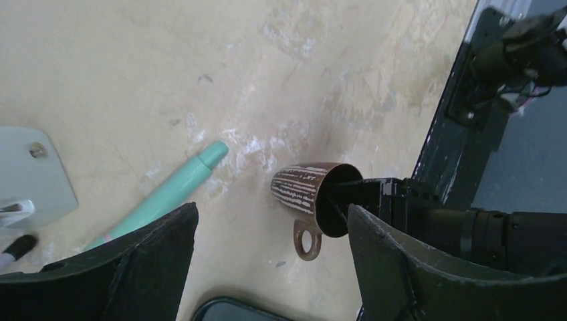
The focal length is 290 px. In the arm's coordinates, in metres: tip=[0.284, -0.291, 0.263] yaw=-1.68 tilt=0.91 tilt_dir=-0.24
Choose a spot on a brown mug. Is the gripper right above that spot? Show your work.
Brown mug: pixel (301, 180)
Spot straight below the gripper: (249, 191)
Offset right in the image ≈ 0.041 m
Offset up in the image ≈ 0.016 m
Image right, in the arm's axes = (cos(yaw), sin(yaw)) = (cos(-1.68), sin(-1.68)) = (-0.109, -0.994)
Image up, in the arm's axes = (-sin(yaw), cos(yaw)) = (0.994, -0.109)
Move = offset right · image right + offset up · image up = 0.041 · (-0.109, -0.994) + 0.016 · (0.994, -0.109) = (0.011, -0.042) m
Goal = tip + move = (0.284, -0.291) + (0.011, -0.042) = (0.295, -0.333) m
Length of the move = √(0.011² + (-0.042)²) = 0.043 m
Lined up (within 0.02 m)? 0.043 ≥ 0.02, so no
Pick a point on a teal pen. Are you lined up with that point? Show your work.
Teal pen: pixel (182, 183)
Spot straight below the gripper: (249, 191)
Offset right in the image ≈ -0.083 m
Offset up in the image ≈ 0.010 m
Image right, in the arm's axes = (cos(yaw), sin(yaw)) = (cos(-1.68), sin(-1.68)) = (-0.109, -0.994)
Image up, in the arm's axes = (-sin(yaw), cos(yaw)) = (0.994, -0.109)
Move = offset right · image right + offset up · image up = -0.083 · (-0.109, -0.994) + 0.010 · (0.994, -0.109) = (0.019, 0.081) m
Goal = tip + move = (0.284, -0.291) + (0.019, 0.081) = (0.303, -0.210) m
Length of the move = √(0.019² + 0.081²) = 0.083 m
Lined up (within 0.02 m)? 0.083 ≥ 0.02, so no
